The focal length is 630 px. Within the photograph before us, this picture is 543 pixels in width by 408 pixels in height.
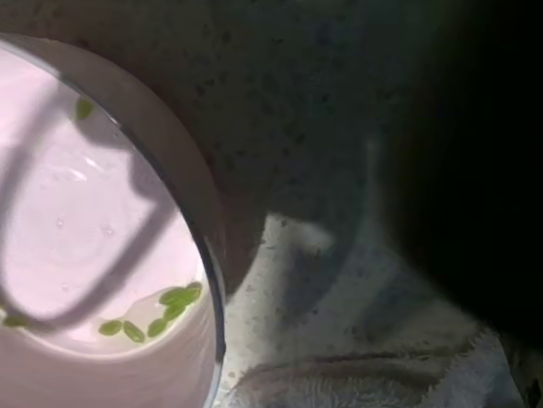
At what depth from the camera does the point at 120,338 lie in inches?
7.33

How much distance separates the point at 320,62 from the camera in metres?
0.147

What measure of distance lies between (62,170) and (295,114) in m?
0.067

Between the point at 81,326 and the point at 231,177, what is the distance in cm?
7.2

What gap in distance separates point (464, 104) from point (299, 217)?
0.152ft

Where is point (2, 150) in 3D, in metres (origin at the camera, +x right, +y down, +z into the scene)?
(-0.076, -0.015, 0.169)

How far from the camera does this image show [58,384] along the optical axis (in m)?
0.182

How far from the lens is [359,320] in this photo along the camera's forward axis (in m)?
0.172

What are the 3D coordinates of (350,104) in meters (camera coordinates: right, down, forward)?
(0.018, -0.023, 0.149)

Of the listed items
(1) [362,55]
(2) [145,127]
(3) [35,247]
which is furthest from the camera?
(3) [35,247]

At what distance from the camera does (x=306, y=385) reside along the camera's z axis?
0.567 ft

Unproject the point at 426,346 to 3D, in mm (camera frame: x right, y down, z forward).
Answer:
(40, 37, 170)

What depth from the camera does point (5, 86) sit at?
161 mm

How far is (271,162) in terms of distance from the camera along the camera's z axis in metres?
0.158

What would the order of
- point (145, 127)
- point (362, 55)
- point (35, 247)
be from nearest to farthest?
point (145, 127) → point (362, 55) → point (35, 247)

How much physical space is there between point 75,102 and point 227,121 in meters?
0.041

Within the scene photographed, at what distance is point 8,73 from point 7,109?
11 mm

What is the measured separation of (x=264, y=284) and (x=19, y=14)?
9.6 cm

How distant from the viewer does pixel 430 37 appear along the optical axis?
5.55 inches

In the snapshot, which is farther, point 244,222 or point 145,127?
point 244,222

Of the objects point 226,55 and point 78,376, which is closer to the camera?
point 226,55

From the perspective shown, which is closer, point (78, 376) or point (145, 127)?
point (145, 127)

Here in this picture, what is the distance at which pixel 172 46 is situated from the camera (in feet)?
0.495
